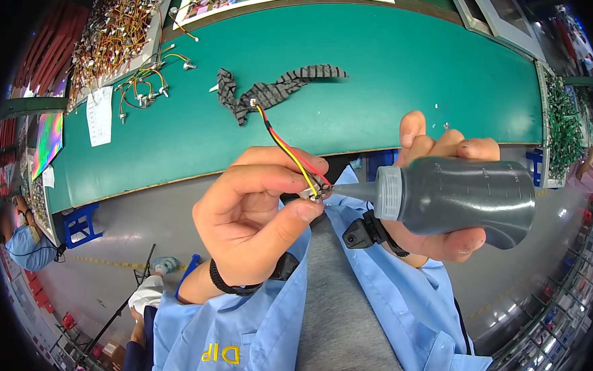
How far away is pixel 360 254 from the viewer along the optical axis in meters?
0.26

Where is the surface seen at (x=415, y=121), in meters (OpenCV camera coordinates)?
(0.086, -0.047, 0.127)

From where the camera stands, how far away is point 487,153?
0.08 m

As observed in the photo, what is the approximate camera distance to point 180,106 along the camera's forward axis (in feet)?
1.05

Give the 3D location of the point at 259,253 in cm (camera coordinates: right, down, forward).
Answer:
(-2.4, 4.4, 12.8)

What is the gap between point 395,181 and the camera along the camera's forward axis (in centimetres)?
9.5

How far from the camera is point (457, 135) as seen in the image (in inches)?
3.94

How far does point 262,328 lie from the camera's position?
16.4cm

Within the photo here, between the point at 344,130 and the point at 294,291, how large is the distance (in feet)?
0.85

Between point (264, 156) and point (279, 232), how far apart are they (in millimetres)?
48

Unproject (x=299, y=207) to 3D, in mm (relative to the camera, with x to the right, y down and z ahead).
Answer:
(2, 13, 123)

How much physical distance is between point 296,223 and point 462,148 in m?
0.11

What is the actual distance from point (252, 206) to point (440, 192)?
0.429 feet

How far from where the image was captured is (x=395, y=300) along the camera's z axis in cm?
19.8

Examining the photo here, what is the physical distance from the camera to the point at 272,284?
23.5cm

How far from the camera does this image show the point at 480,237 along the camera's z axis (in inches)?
2.68
